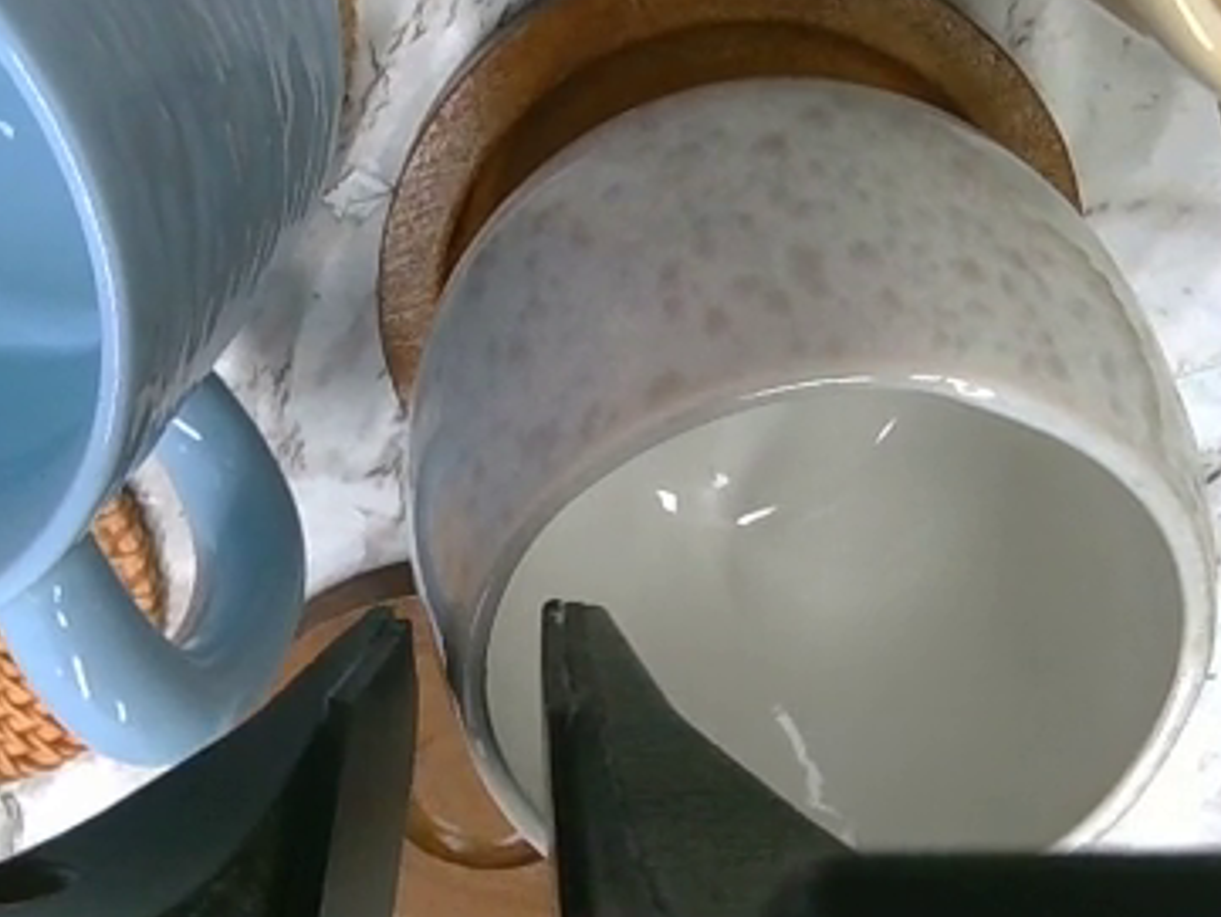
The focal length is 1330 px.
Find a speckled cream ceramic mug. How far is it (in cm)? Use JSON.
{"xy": [793, 387], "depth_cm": 11.8}
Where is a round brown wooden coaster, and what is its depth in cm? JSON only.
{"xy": [688, 15], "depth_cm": 18.4}
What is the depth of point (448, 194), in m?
0.20
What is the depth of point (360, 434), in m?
0.23
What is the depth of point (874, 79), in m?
0.19
